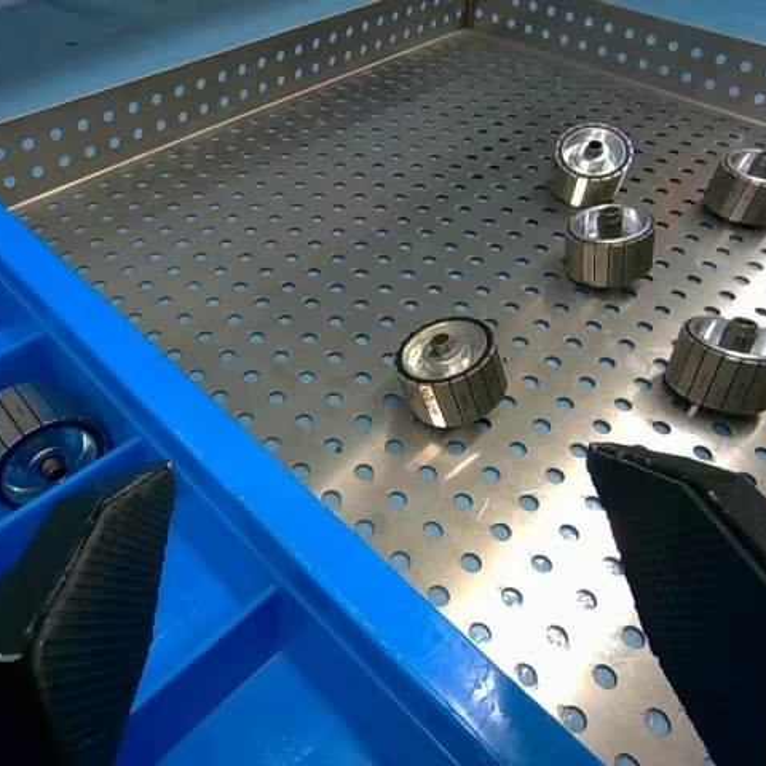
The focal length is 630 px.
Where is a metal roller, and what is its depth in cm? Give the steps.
Position in the image: (730, 366)
Endpoints: (714, 409), (747, 319)
Size in pixels = √((747 - 714)² + (409 - 319)²) = 96 px
Actual size ≈ 3.5 cm
Distance = focal length · actual size / size in pixels = 630 · 3.5 / 96 = 23.0 cm
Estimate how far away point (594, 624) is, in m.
0.181
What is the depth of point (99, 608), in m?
0.073
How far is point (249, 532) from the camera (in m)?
0.135
